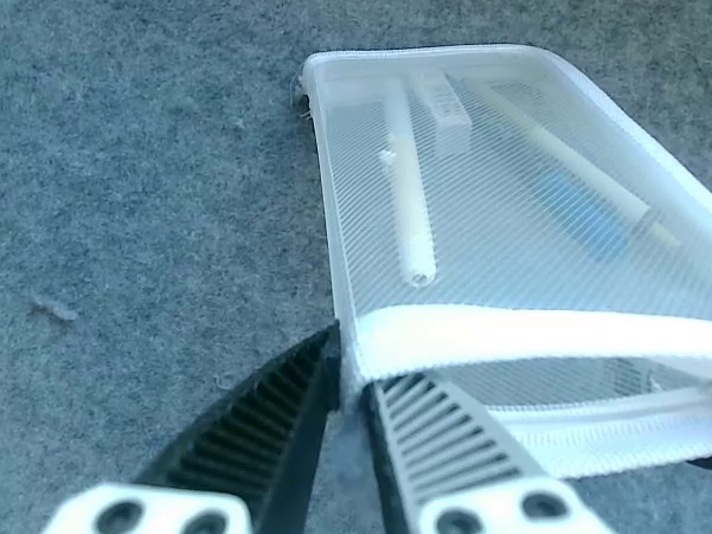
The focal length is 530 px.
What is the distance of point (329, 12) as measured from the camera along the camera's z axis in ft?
0.94

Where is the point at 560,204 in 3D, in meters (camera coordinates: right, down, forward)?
(0.086, -0.026, 0.224)

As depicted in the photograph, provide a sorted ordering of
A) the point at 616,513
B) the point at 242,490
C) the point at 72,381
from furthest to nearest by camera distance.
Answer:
1. the point at 72,381
2. the point at 616,513
3. the point at 242,490

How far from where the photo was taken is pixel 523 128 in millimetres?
251

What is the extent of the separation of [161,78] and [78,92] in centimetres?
4.6

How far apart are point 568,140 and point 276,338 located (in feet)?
0.55

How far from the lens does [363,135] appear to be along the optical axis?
9.48 inches

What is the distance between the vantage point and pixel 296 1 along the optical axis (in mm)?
289

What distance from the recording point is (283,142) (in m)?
0.28

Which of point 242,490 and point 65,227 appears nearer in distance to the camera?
point 242,490

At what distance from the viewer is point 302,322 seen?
271mm

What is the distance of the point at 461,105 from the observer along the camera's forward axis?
0.26 metres

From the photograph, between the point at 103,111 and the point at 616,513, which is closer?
the point at 616,513

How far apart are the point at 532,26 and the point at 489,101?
0.182 feet

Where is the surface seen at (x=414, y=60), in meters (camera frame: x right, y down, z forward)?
(0.029, -0.103, 0.268)

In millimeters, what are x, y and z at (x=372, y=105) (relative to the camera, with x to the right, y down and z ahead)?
(8, -77, 257)

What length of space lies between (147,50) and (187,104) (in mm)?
39

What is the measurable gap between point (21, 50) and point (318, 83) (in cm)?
17.1

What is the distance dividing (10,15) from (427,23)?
23.3 cm

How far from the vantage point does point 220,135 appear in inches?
11.21

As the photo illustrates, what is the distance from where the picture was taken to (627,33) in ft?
0.90

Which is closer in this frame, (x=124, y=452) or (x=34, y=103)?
(x=124, y=452)

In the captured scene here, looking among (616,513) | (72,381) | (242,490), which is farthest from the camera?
(72,381)
